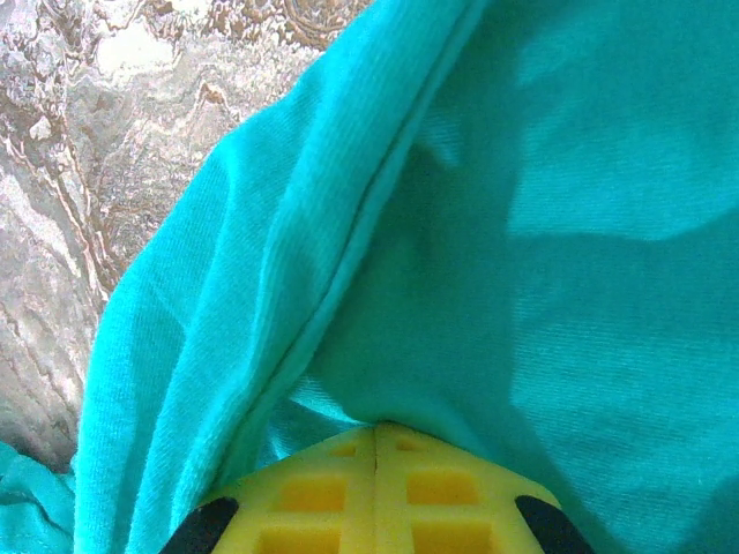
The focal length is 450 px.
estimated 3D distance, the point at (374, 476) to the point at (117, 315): 60 millimetres
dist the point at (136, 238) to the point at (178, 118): 40 millimetres
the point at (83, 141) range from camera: 151 millimetres
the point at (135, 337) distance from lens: 88 millimetres
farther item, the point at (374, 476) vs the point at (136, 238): the point at (136, 238)
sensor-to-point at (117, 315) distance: 89 millimetres
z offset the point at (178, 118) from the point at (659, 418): 55 millimetres
